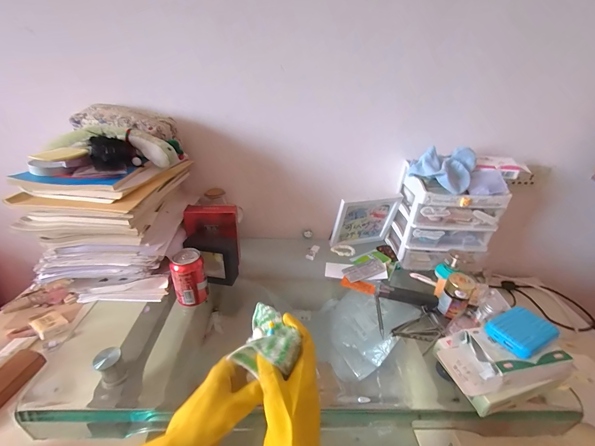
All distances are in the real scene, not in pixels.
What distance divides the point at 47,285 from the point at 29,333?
0.479 ft

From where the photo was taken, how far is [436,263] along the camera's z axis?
710mm

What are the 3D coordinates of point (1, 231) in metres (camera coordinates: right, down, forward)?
(-0.964, 0.028, 0.901)

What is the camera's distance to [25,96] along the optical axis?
556 mm

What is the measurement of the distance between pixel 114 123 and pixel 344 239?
61.7 cm

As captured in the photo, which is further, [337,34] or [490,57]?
[490,57]

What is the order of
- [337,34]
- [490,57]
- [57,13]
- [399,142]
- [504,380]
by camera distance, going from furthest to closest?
1. [399,142]
2. [490,57]
3. [337,34]
4. [504,380]
5. [57,13]

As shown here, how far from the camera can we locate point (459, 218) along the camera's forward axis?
664 mm

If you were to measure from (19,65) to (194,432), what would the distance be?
0.655 m

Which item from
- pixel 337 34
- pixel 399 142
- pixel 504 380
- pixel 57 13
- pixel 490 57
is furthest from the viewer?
pixel 399 142

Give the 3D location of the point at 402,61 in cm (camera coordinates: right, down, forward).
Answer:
(24.5, -37.7, 64.5)

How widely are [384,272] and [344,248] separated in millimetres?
142

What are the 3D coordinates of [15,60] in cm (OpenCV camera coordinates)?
(-48.4, -27.9, 47.4)

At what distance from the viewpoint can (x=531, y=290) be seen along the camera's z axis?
856mm

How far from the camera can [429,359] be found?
26.50 inches

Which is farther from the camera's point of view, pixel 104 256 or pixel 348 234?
pixel 348 234

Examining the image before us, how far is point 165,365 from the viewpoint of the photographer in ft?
2.027

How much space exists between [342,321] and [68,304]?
76.6 cm

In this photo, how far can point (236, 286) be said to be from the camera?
0.885 m

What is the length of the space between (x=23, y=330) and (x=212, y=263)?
489 mm

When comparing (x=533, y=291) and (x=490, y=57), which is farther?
(x=533, y=291)

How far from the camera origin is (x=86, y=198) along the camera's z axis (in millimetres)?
477

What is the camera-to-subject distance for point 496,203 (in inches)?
24.87
